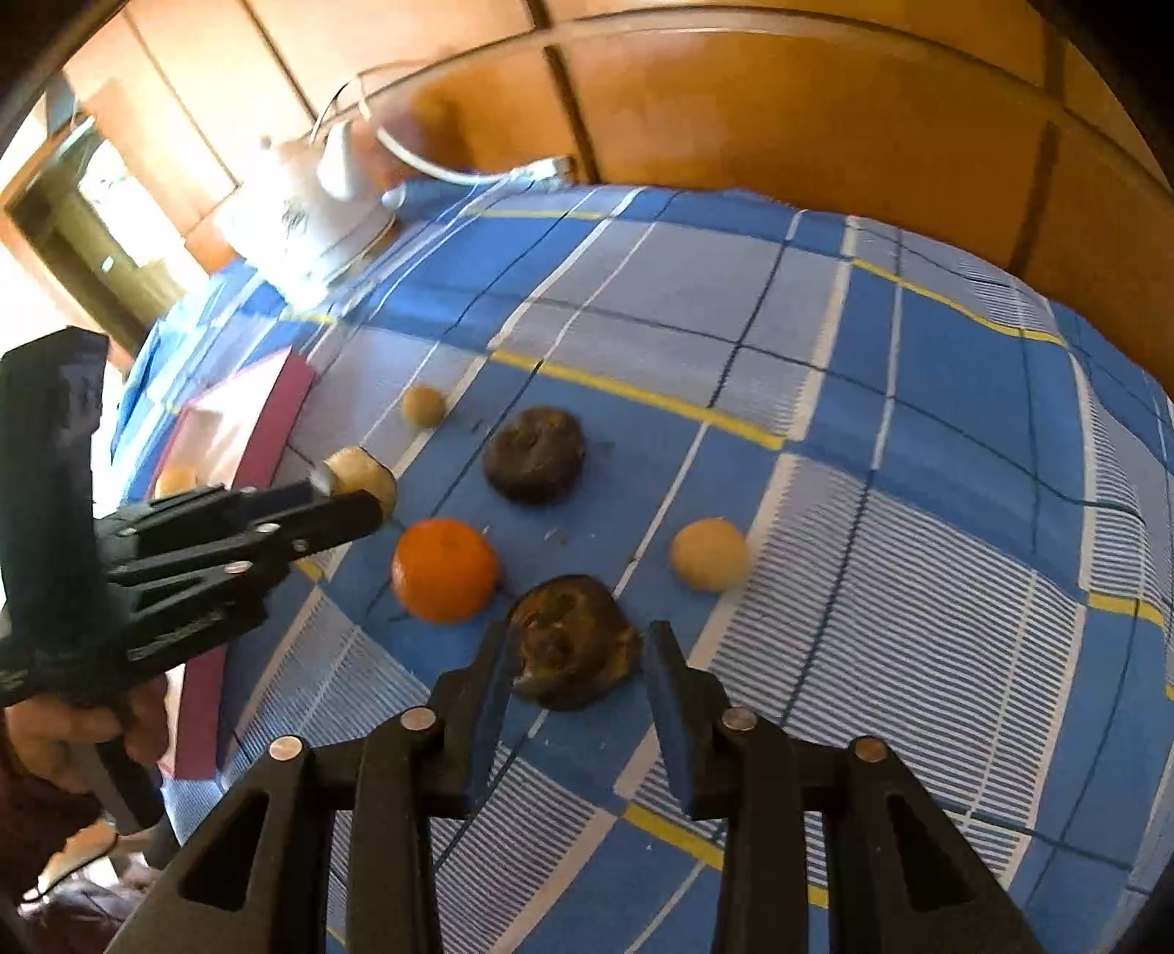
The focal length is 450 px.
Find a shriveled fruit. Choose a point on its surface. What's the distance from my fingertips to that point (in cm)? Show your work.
Where the fingertips would meet: pixel (581, 637), depth ≈ 12.9 cm
Shriveled fruit: pixel (573, 643), depth ≈ 14.0 cm
Forward = object depth - fingertip depth = 14.0 - 12.9 = 1.1 cm
Right of the fingertips ≈ -0.2 cm
Down from the fingertips ≈ 0.5 cm
Straight-line distance = sqrt(forward^2 + right^2 + down^2) = sqrt(1.1^2 + (-0.2)^2 + 0.5^2) = 1.2 cm
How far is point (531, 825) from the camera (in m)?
0.134
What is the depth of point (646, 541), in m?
0.176
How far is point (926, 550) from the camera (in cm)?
13.9
